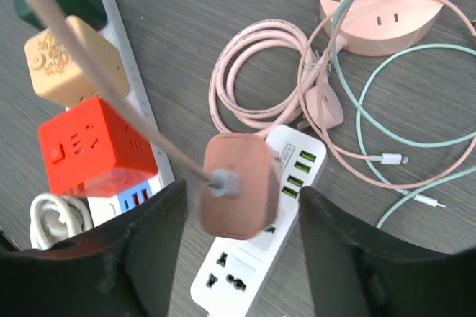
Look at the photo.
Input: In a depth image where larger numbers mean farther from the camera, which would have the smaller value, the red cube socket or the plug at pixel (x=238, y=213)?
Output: The plug
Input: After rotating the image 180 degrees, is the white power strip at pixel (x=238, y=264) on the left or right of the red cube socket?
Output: Left
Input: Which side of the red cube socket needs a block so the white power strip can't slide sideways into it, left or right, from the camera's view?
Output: Right
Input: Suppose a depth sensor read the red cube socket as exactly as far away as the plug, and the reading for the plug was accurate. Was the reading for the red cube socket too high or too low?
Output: Too low
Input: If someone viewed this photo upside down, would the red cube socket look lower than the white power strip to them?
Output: Yes
